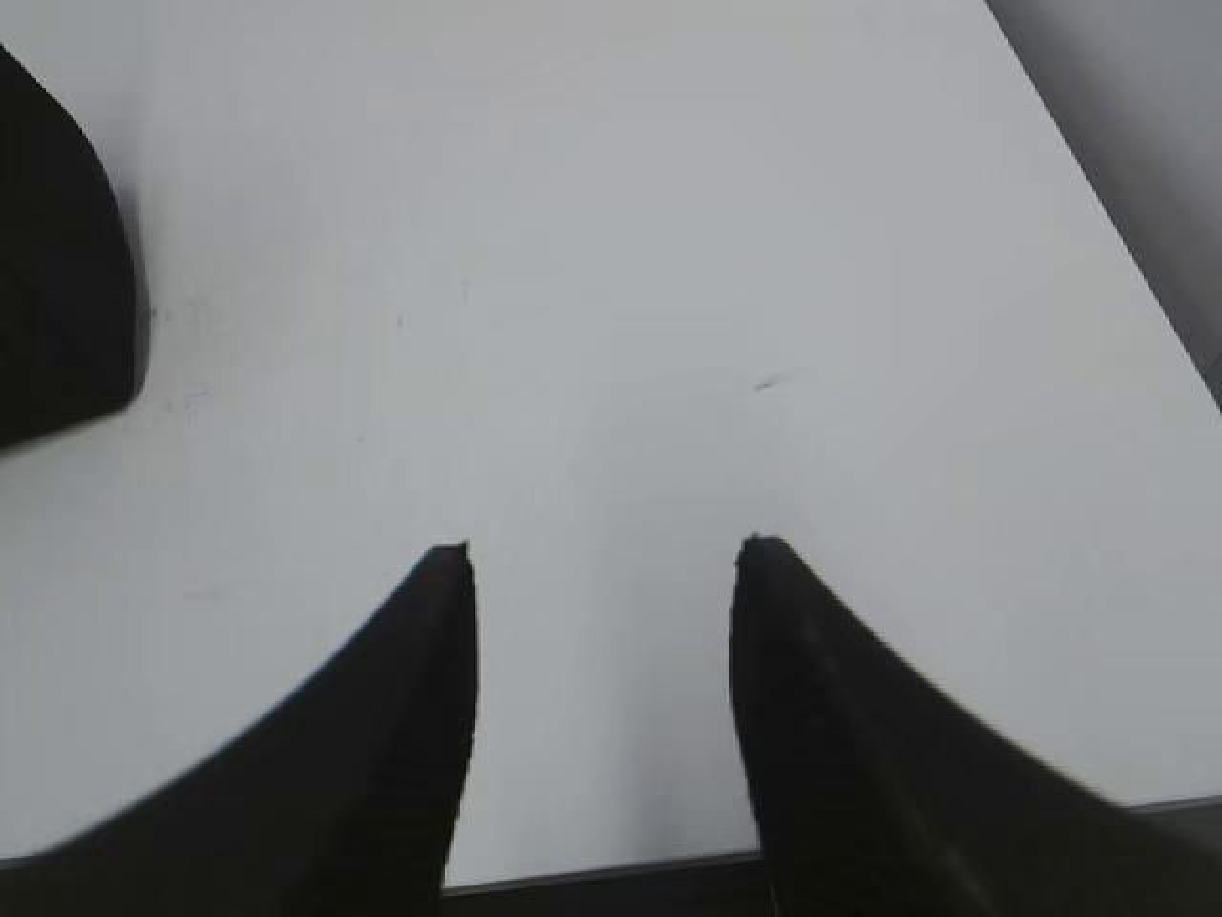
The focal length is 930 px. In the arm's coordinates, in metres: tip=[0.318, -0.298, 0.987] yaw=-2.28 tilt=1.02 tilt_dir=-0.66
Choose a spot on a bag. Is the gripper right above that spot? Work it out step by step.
Bag: at (58, 287)
Where the gripper would land: (648, 871)
Gap right in the picture ≈ -0.214 m
Gap up in the picture ≈ 0.199 m
Picture right, in the arm's axes = (cos(yaw), sin(yaw)) = (cos(-2.28), sin(-2.28)) = (-0.651, -0.759)
Picture up, in the arm's axes = (-sin(yaw), cos(yaw)) = (0.759, -0.651)
Move = gap right * picture right + gap up * picture up = -0.214 * (-0.651, -0.759) + 0.199 * (0.759, -0.651) = (0.290, 0.033) m
Goal = tip + move = (0.318, -0.298) + (0.290, 0.033) = (0.608, -0.265) m
Length of the move = sqrt(0.290^2 + 0.033^2) = 0.292 m
Lined up (within 0.02 m)? 0.292 >= 0.02, so no
